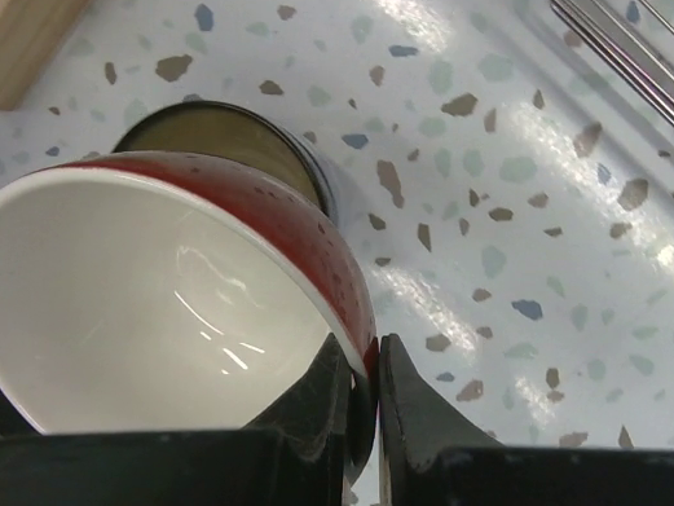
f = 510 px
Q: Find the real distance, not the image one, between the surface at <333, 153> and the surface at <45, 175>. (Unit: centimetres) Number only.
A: 22.0
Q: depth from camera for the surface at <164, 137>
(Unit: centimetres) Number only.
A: 25.2
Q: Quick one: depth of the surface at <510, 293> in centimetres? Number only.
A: 30.7
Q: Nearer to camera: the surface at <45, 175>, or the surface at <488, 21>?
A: surface at <45, 175>
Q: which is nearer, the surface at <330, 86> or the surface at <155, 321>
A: surface at <155, 321>
